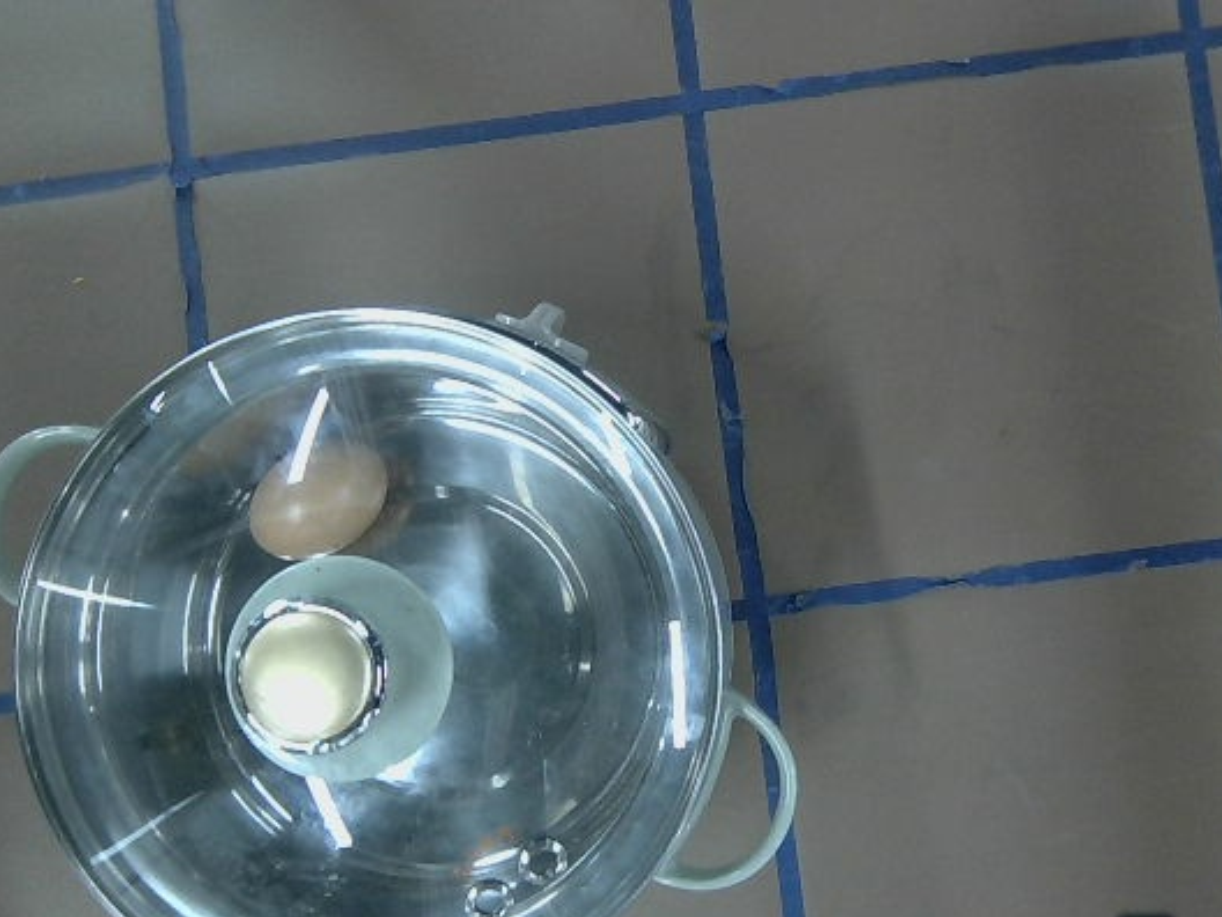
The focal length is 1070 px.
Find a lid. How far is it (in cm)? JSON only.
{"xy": [533, 600], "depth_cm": 44.6}
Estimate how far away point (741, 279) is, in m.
0.494
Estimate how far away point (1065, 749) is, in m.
0.487
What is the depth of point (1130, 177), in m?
0.493
